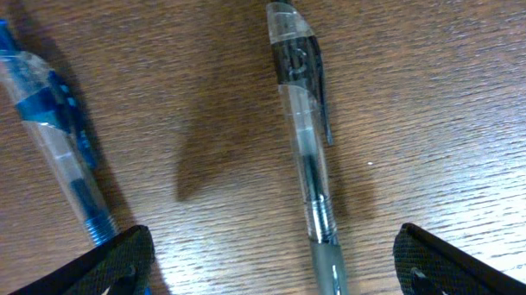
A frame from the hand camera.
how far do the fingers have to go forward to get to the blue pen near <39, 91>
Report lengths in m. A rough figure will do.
0.02 m.
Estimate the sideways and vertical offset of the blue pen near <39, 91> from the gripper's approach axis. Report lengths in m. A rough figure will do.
Left: 0.08 m and up: 0.05 m.
